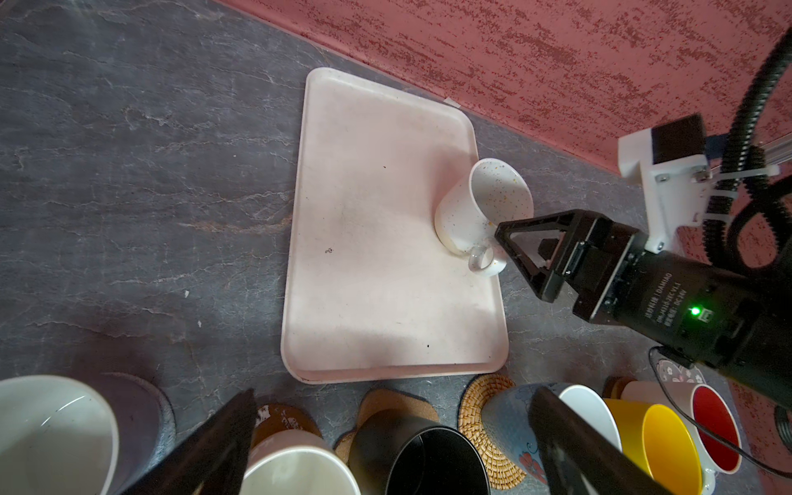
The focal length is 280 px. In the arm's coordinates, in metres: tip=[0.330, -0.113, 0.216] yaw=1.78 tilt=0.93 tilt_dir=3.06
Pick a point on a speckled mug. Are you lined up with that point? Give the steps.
Speckled mug: at (474, 220)
Going straight down, the gripper lands at: (314, 386)
Error right in the image ≈ 0.144 m
Error up in the image ≈ 0.152 m
Image right, in the arm's axes = (cos(yaw), sin(yaw)) = (cos(1.78), sin(1.78)) = (-0.208, 0.978)
Image up, in the arm's axes = (-sin(yaw), cos(yaw)) = (-0.978, -0.208)
Move = error right * image right + error up * image up = 0.144 * (-0.208, 0.978) + 0.152 * (-0.978, -0.208) = (-0.179, 0.109) m
Goal = tip + move = (0.330, -0.113) + (-0.179, 0.109) = (0.151, -0.004) m
Length of the move = sqrt((-0.179)^2 + 0.109^2) = 0.210 m
Lined up (within 0.02 m)? 0.210 >= 0.02, so no
